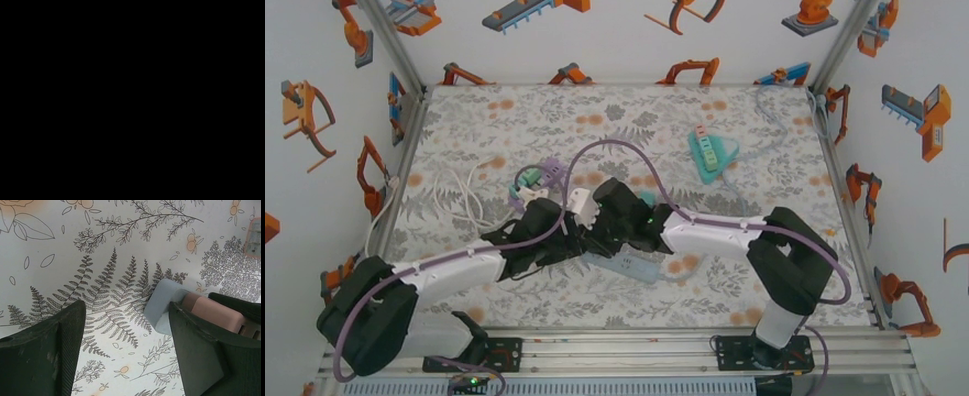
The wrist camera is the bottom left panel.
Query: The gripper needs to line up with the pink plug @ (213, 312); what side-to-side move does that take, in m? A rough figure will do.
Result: My estimate is 0.06 meters to the right.
